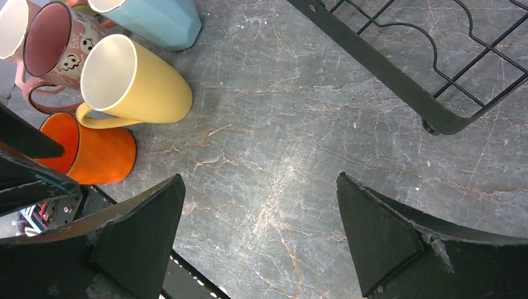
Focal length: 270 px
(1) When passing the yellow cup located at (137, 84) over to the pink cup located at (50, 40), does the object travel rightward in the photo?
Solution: no
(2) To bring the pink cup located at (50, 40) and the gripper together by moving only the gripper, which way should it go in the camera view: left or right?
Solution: left
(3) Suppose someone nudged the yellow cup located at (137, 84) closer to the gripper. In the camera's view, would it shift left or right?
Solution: right
